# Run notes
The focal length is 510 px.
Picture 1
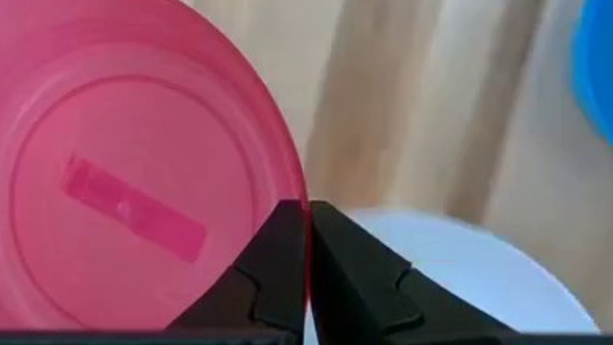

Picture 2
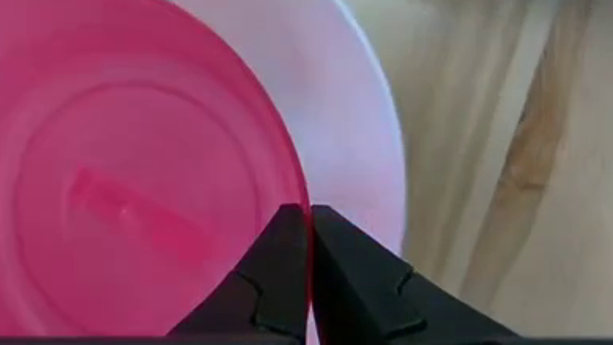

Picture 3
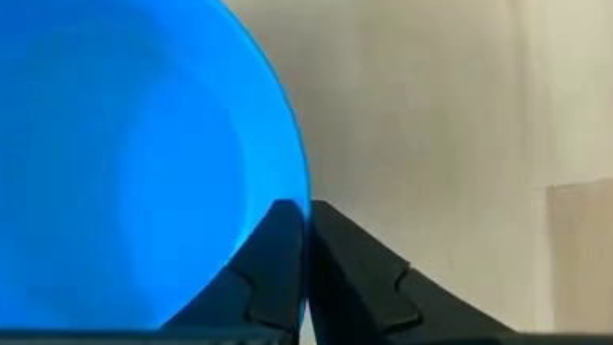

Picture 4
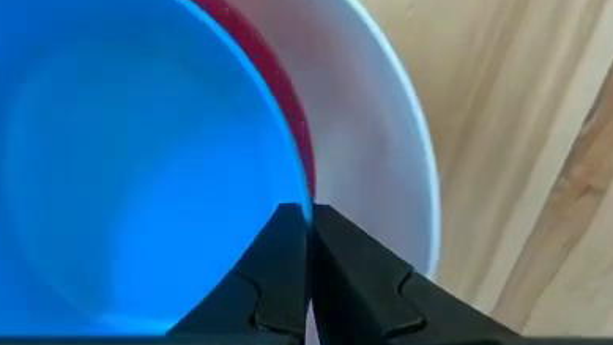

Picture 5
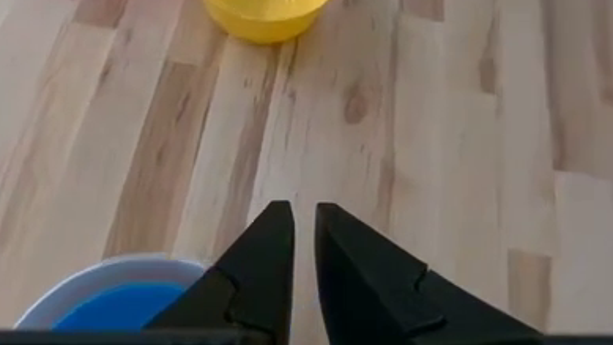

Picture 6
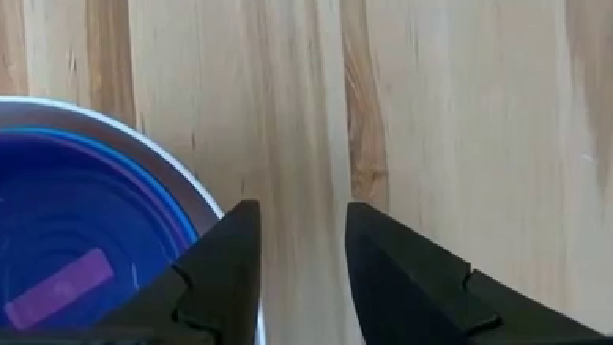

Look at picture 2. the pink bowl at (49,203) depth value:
12.6 centimeters.
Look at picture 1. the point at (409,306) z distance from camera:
6.6 centimeters.
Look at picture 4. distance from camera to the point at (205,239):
14.2 centimeters.
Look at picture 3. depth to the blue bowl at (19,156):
13.4 centimeters.
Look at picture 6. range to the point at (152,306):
6.2 centimeters.
